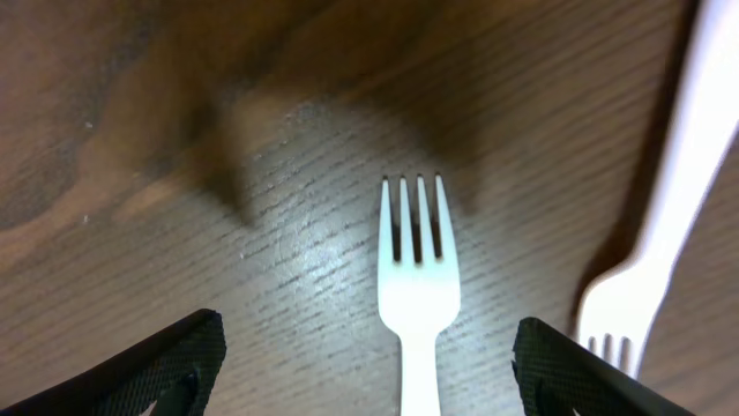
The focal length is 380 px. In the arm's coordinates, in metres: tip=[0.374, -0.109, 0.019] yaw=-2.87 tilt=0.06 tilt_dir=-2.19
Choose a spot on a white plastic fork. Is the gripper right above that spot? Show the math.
White plastic fork: at (417, 284)
Going straight down, the gripper lands at: (361, 275)
Gap right in the image ≈ 0.017 m
Gap up in the image ≈ 0.001 m
Image right, in the arm's axes = (cos(yaw), sin(yaw)) = (cos(-2.87), sin(-2.87)) = (-0.963, -0.268)
Image up, in the arm's axes = (-sin(yaw), cos(yaw)) = (0.268, -0.963)
Move = gap right * image right + gap up * image up = 0.017 * (-0.963, -0.268) + 0.001 * (0.268, -0.963) = (-0.016, -0.006) m
New position = tip + move = (0.374, -0.109) + (-0.016, -0.006) = (0.358, -0.115) m
Distance to move = sqrt((-0.016)^2 + (-0.006)^2) = 0.017 m
Lined up (within 0.02 m)? 0.017 < 0.02, so yes
